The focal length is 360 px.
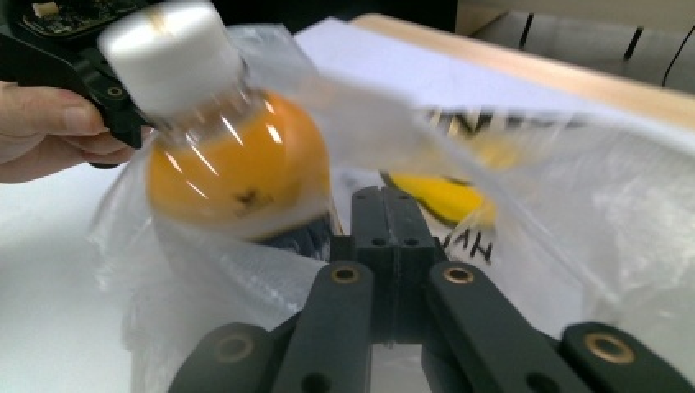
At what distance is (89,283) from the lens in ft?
0.861

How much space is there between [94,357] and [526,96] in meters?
0.374

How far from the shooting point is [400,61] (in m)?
0.396

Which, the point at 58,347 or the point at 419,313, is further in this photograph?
the point at 58,347

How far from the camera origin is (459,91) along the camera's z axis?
1.093 feet

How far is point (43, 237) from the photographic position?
313 millimetres

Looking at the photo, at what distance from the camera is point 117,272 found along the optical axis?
26.3 cm

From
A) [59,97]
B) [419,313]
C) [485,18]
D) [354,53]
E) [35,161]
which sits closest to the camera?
[419,313]

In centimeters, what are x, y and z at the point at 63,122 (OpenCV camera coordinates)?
(-12.5, -3.3, 15.6)

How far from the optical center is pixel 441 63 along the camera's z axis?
0.374 meters

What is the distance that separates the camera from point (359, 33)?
0.470m

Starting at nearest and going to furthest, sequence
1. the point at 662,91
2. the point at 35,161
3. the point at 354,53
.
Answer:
the point at 35,161
the point at 662,91
the point at 354,53

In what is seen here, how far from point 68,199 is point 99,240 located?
96 millimetres

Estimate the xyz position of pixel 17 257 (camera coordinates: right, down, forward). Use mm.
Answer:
(-282, 52, 303)

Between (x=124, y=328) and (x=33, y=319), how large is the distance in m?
0.080

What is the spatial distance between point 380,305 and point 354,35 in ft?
1.500

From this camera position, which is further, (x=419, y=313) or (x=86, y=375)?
(x=86, y=375)

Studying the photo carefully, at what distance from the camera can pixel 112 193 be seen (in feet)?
1.069

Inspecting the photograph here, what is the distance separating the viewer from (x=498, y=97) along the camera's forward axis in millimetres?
315

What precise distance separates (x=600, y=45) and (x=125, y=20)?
1968 mm

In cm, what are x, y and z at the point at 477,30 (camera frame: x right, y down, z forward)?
(70.3, -90.0, 192.3)

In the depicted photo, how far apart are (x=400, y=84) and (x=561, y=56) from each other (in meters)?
1.604

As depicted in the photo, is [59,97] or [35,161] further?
[35,161]
